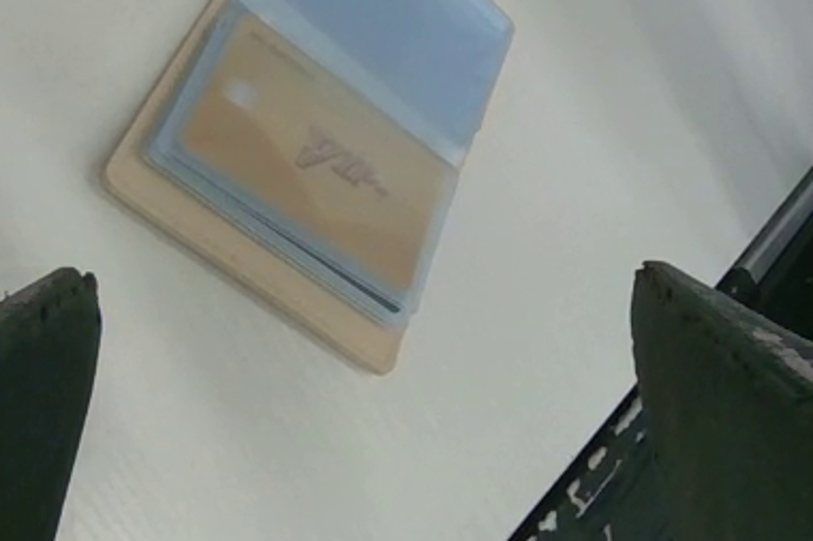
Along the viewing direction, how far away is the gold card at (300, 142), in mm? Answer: 278
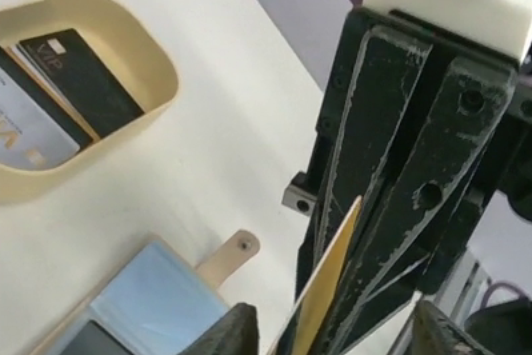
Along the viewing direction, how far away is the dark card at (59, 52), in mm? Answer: 405
